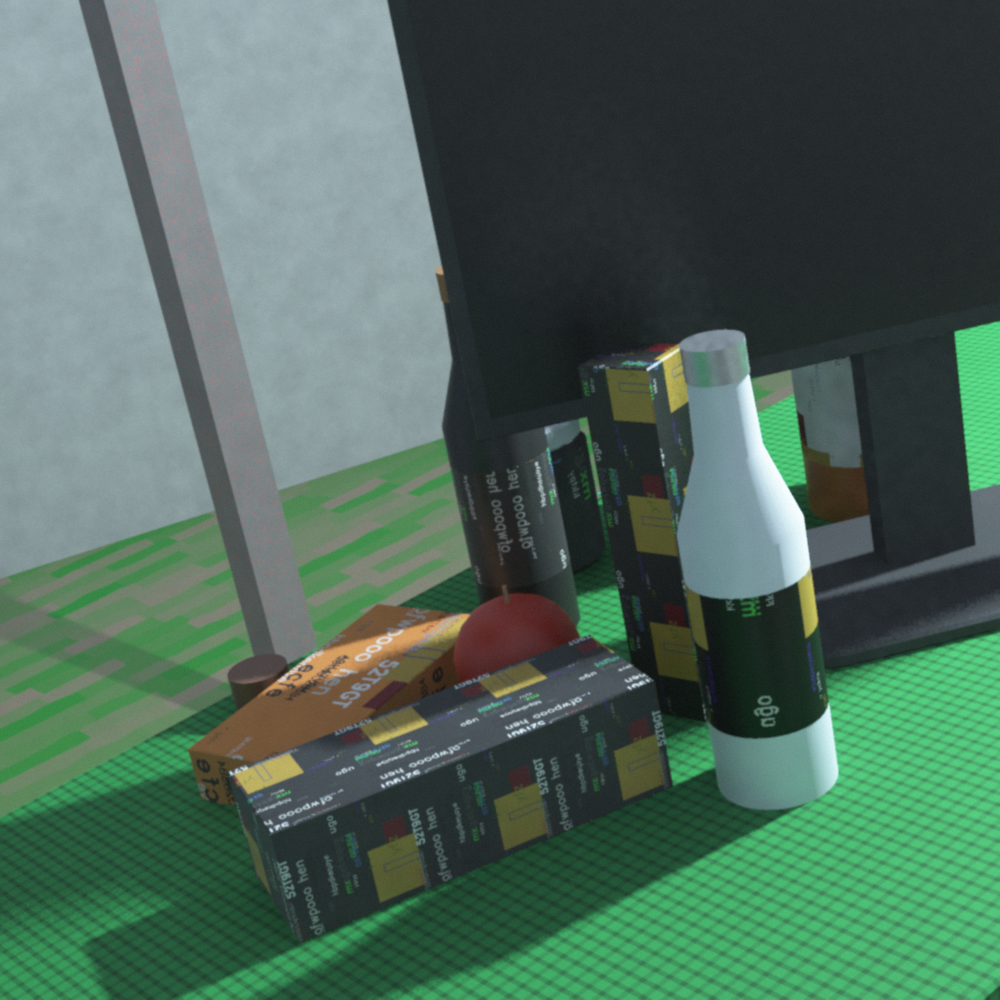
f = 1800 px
[request] Check whether the distance from the camera to the bottle at pixel (750, 594) is below 60 cm. Write 1 for yes and 0 for no.
[reply] 0
[request] Which of the two, the spot at pixel (293, 158) or the spot at pixel (440, 655), is further from the camera? Reply in plain English.
[reply] Farther: the spot at pixel (293, 158)
[request] Where along the depth axis is the spot at pixel (608, 27), counting from the camera in cm? Round it. Reply in plain English.
[reply] 93 cm from the camera.
[request] Relative to the camera, is the box at pixel (647, 507) nearer than the spot at pixel (92, 447)? Write 1 for yes and 0 for no.
[reply] 1
[request] The box at pixel (647, 507) from the bottle at pixel (750, 594), distance in cm? Round it. Reply in plain English.
[reply] approx 11 cm
[request] Give an estimate of the distance between the spot at pixel (92, 447) and the spot at pixel (522, 803). (in cm) Round it. Reply in plain English.
[reply] Roughly 298 cm in a straight line.
[request] Distance of the spot at pixel (284, 786) from camera < 180 cm? Write 1 for yes and 0 for no.
[reply] 1
[request] Which object has the greater depth, the spot at pixel (363, 44) or the spot at pixel (522, 803)? Reply in plain English.
[reply] It's the spot at pixel (363, 44).
